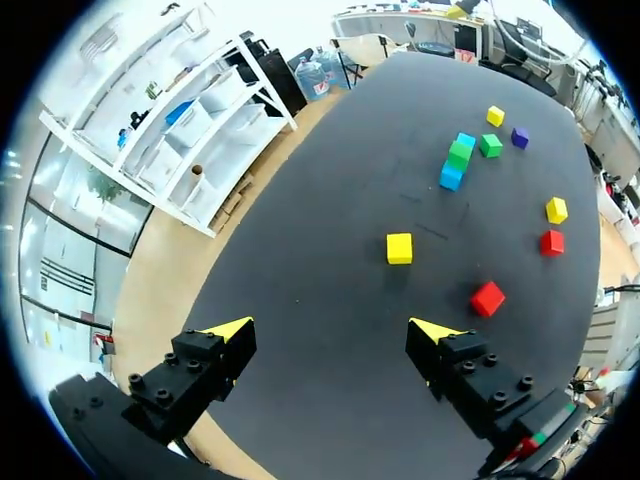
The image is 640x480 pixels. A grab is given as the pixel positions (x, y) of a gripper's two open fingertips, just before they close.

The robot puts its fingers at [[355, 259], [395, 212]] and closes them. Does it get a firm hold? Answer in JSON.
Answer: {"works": false, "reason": "misses"}

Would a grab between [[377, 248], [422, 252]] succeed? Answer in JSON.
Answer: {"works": true}

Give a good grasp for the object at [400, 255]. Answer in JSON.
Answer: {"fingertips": [[380, 253], [418, 251]]}

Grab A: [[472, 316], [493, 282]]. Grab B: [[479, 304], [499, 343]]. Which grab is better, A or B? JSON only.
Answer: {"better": "A", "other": "finger_hits_object"}

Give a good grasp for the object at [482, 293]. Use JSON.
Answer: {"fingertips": [[470, 277], [496, 322]]}

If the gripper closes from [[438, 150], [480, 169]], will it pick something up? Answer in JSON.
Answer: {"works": true}

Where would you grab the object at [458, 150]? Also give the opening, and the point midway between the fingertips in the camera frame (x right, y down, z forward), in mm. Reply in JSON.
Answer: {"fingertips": [[440, 159], [471, 176]], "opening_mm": 53, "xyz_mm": [185, -113, 255]}

